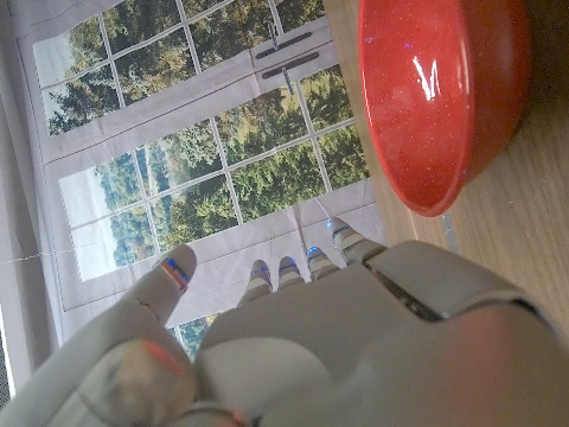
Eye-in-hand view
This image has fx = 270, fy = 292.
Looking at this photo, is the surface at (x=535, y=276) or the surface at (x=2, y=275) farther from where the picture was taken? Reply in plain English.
That's the surface at (x=2, y=275).

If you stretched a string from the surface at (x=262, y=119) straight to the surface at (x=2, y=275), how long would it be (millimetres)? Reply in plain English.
669 mm or so.

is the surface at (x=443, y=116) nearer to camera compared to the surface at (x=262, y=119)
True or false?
true

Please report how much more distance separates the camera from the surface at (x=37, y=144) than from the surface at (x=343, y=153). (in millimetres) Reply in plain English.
85 mm, approximately.

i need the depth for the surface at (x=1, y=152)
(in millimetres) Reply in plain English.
623 mm from the camera.

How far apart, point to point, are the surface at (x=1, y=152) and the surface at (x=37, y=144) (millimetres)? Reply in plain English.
They're about 79 mm apart.

